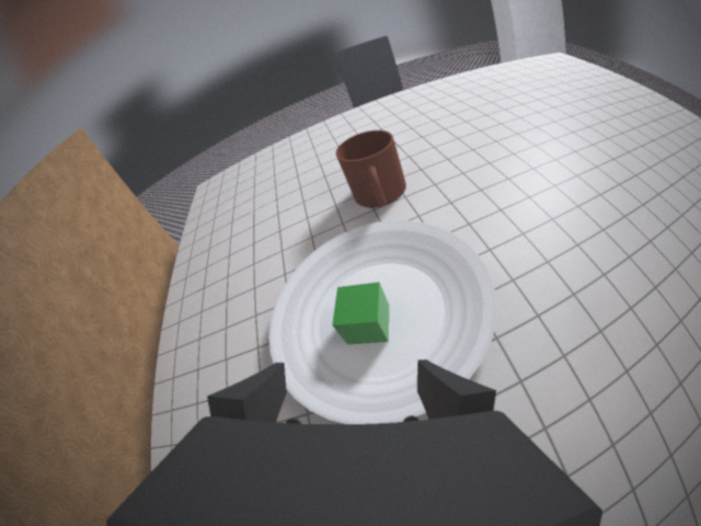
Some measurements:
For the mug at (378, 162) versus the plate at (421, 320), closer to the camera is the plate.
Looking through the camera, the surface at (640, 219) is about 255 mm away.
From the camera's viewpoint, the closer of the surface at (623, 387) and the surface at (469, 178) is the surface at (623, 387).
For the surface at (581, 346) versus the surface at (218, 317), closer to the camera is the surface at (581, 346).
